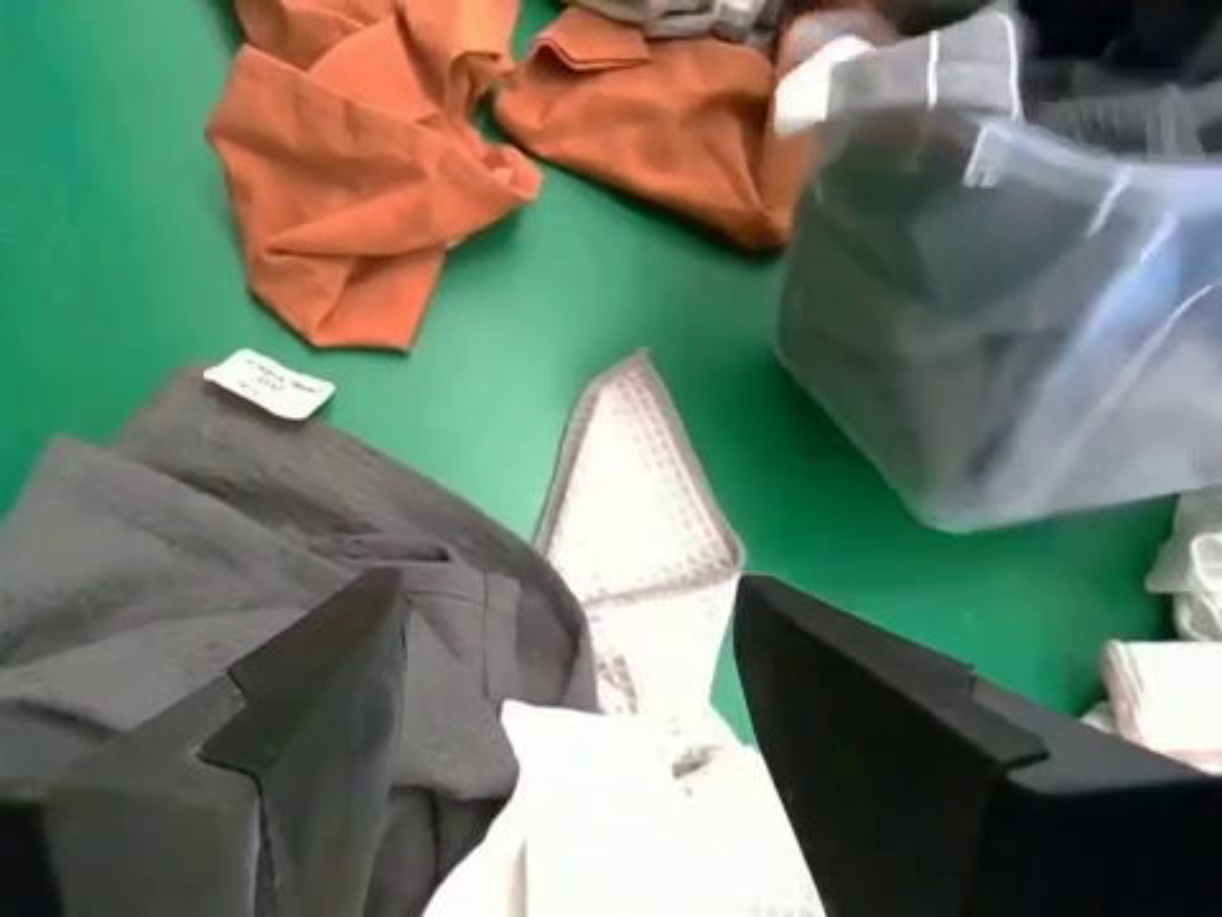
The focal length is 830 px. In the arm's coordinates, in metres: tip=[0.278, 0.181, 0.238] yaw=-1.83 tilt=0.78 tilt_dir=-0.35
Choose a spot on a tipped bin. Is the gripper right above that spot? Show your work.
Tipped bin: at (1022, 281)
Spot straight below the gripper: (471, 738)
Error right in the image ≈ 0.160 m
Error up in the image ≈ 0.124 m
Image right, in the arm's axes = (cos(yaw), sin(yaw)) = (cos(-1.83), sin(-1.83)) = (-0.256, -0.967)
Image up, in the arm's axes = (-sin(yaw), cos(yaw)) = (0.967, -0.256)
Move = error right * image right + error up * image up = 0.160 * (-0.256, -0.967) + 0.124 * (0.967, -0.256) = (0.079, -0.186) m
Target = tip + move = (0.278, 0.181) + (0.079, -0.186) = (0.357, -0.005) m
Distance to move = sqrt(0.079^2 + (-0.186)^2) = 0.202 m
Lined up (within 0.02 m)? 0.202 >= 0.02, so no
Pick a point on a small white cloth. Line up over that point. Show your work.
Small white cloth: at (642, 551)
Spot straight below the gripper: (471, 738)
Error right in the image ≈ 0.078 m
Error up in the image ≈ 0.084 m
Image right, in the arm's axes = (cos(yaw), sin(yaw)) = (cos(-1.83), sin(-1.83)) = (-0.256, -0.967)
Image up, in the arm's axes = (-sin(yaw), cos(yaw)) = (0.967, -0.256)
Move = error right * image right + error up * image up = 0.078 * (-0.256, -0.967) + 0.084 * (0.967, -0.256) = (0.061, -0.097) m
Target = tip + move = (0.278, 0.181) + (0.061, -0.097) = (0.339, 0.084) m
Distance to move = sqrt(0.061^2 + (-0.097)^2) = 0.115 m
Lined up before the move (within 0.02 m)? 0.115 >= 0.02, so no
